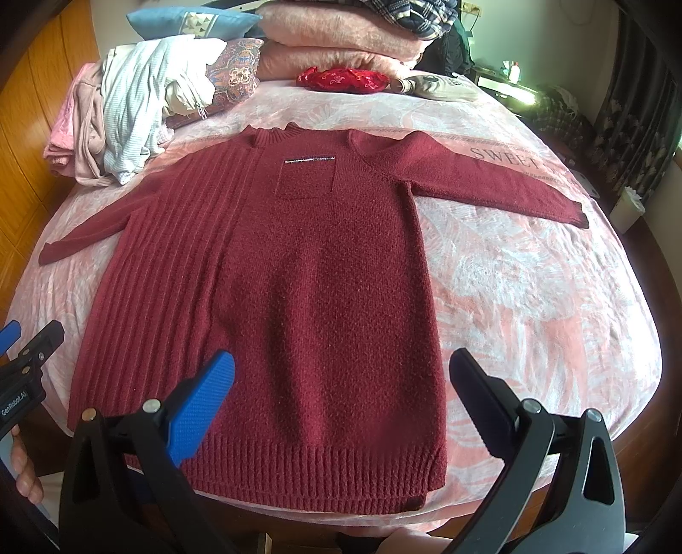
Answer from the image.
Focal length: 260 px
Is a chest pocket in the frame? Reply YES or NO.
YES
